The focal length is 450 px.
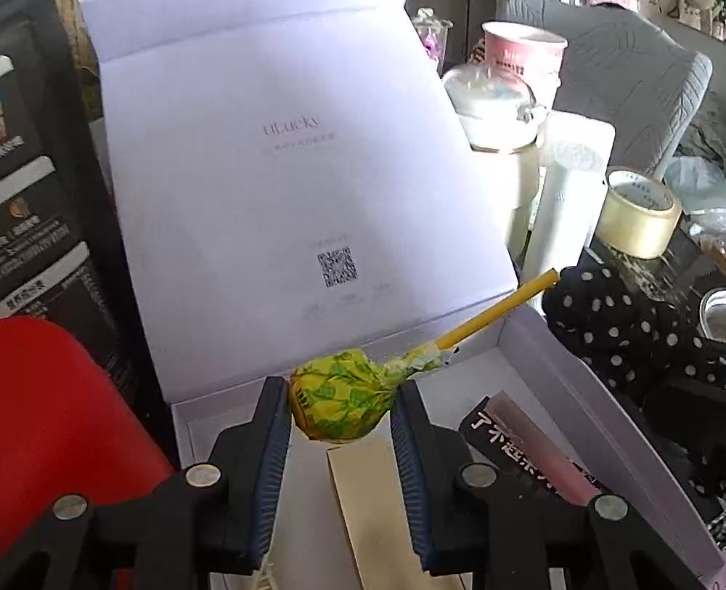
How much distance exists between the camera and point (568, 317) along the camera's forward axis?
11.4 cm

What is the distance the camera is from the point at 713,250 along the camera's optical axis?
3.976 feet

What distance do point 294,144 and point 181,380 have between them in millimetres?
148

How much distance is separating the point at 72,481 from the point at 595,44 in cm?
79.5

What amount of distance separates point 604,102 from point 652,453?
56.4 cm

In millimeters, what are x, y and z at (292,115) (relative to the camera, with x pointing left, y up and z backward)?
(42, 108, -252)

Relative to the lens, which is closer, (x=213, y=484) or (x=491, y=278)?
(x=213, y=484)

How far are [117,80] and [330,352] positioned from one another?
0.217 m

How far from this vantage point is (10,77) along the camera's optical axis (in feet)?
0.440

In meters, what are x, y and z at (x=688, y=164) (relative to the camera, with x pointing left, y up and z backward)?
(-1.326, 0.502, -1.391)

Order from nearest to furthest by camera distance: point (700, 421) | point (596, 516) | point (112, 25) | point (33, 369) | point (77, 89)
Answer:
1. point (596, 516)
2. point (700, 421)
3. point (33, 369)
4. point (77, 89)
5. point (112, 25)

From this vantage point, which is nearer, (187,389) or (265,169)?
(187,389)

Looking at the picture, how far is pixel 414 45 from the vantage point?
0.281 meters

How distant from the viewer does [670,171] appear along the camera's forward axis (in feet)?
4.674

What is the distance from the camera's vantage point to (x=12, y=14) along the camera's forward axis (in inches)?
4.82

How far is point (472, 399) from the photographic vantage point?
0.283m

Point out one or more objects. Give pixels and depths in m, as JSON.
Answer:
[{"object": "open white box", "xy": [614, 423], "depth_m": 0.216}, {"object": "red cylinder", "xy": [19, 431], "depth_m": 0.104}, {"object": "gold flat box", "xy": [396, 540], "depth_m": 0.184}, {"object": "lollipop", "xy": [345, 394], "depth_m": 0.110}]

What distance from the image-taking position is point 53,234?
0.173m
